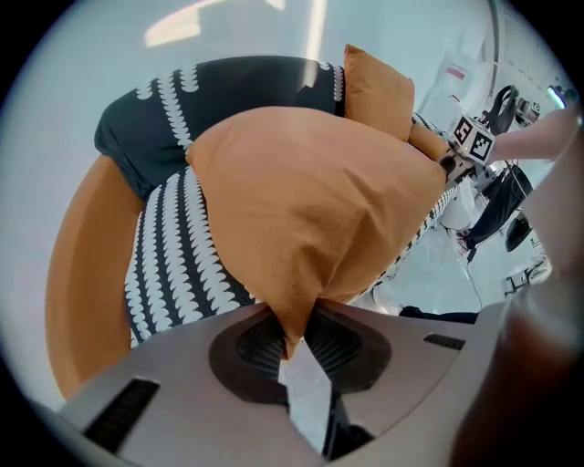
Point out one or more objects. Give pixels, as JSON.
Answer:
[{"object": "cushion", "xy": [310, 202]}, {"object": "dark backrest", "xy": [220, 87]}]

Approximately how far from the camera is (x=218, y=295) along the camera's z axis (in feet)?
0.652

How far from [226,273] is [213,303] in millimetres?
56

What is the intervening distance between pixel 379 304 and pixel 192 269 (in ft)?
2.309

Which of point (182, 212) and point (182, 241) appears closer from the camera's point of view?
point (182, 241)

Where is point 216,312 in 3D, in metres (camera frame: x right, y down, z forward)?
(-0.125, 0.128, 0.188)

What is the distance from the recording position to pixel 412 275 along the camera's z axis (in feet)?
1.952

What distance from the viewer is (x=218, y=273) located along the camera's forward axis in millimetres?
214

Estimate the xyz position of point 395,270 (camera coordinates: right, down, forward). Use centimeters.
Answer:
(27.7, 10.1, 31.8)

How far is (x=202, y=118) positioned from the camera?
284 millimetres

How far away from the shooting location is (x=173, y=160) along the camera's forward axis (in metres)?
0.314

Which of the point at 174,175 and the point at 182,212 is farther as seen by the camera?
the point at 174,175

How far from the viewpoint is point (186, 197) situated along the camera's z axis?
0.288 meters

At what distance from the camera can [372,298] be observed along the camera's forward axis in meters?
0.549

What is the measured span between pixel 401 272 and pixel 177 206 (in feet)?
3.116

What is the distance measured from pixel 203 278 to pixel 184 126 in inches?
16.62

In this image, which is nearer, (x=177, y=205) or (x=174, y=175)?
(x=177, y=205)

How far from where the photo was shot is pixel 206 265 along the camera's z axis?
21.7 cm
